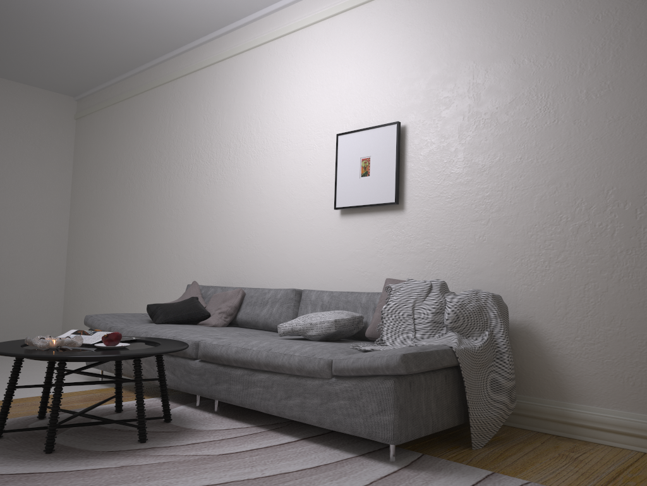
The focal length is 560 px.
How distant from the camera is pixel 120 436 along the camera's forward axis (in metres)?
2.73

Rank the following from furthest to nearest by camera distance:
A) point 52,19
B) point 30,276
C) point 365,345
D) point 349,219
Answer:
point 30,276 > point 52,19 > point 349,219 > point 365,345

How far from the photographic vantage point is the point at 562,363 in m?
3.07

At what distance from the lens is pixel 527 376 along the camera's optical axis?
3.19 meters

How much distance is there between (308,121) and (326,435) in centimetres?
260

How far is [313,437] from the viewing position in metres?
2.82

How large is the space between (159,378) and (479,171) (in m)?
2.23

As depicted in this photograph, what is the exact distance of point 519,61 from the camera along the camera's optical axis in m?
3.37

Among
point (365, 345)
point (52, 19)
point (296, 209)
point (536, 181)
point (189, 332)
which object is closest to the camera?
point (365, 345)

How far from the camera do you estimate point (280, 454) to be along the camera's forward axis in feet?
8.31

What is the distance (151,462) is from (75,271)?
18.2 ft

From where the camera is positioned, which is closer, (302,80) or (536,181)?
(536,181)

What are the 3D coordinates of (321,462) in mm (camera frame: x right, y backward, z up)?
(-106, -2431, -948)

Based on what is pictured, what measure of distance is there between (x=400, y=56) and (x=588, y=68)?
1.35 metres

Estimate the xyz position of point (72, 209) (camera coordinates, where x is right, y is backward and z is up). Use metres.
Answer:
(-3.60, -7.38, 0.45)

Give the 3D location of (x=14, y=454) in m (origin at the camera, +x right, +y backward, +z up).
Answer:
(-1.43, -2.41, -0.91)

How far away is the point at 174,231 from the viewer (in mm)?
5729

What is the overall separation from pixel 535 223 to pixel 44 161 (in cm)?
646

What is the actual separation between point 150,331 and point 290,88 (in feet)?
7.49

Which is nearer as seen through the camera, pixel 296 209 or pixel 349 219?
pixel 349 219

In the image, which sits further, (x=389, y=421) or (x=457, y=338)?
(x=457, y=338)

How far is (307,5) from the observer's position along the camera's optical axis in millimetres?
4660

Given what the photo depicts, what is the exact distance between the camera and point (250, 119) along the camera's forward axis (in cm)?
505
